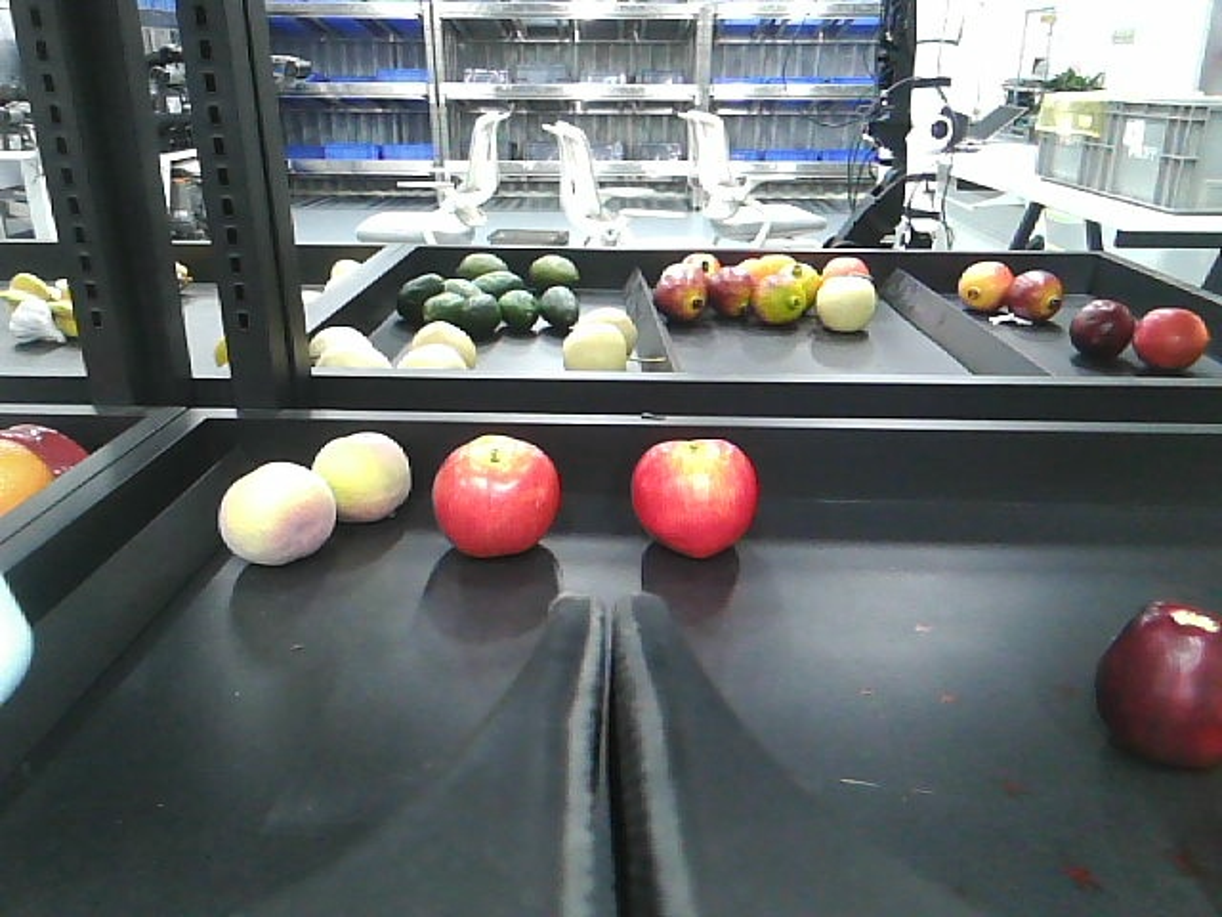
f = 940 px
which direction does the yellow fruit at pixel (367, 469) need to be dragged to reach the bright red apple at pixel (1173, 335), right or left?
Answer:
right
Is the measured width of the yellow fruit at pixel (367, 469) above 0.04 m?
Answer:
yes
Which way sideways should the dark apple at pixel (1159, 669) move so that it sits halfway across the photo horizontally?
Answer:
left
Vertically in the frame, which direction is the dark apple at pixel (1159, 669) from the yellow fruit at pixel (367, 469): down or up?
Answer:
down
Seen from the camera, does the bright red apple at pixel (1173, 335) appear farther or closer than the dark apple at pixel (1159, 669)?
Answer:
farther
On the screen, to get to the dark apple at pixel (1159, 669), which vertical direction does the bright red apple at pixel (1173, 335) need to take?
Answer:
down
